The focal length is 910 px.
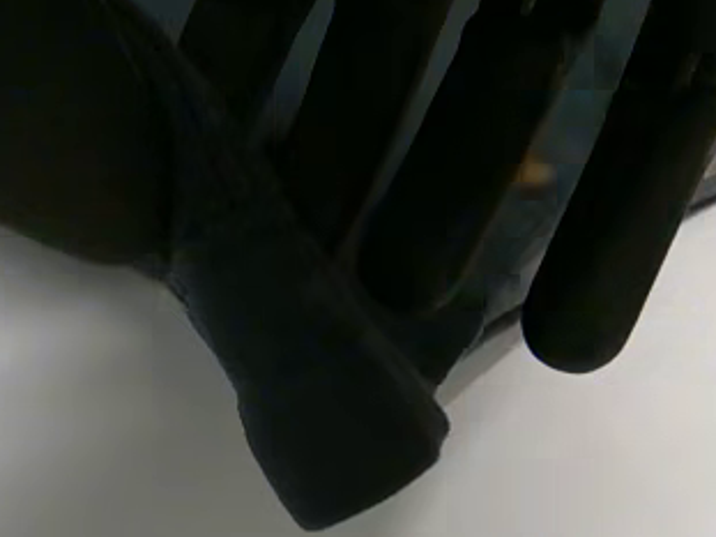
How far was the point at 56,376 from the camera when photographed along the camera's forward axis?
0.20m

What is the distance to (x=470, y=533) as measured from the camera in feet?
0.74

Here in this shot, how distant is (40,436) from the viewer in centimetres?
19.1

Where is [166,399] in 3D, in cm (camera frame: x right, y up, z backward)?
(-4.4, -3.0, -20.6)

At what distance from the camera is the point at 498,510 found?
0.765 feet

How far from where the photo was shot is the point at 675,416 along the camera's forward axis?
0.28 metres

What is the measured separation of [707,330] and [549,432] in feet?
0.27

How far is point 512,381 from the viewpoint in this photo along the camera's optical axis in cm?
25.0

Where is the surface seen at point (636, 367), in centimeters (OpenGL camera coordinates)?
(8.4, -3.0, -27.9)

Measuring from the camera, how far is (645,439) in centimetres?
26.7

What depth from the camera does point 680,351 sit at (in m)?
0.29

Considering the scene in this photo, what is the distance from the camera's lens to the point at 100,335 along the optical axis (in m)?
0.20

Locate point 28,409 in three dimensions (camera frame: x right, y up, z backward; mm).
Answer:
(-72, -31, -192)
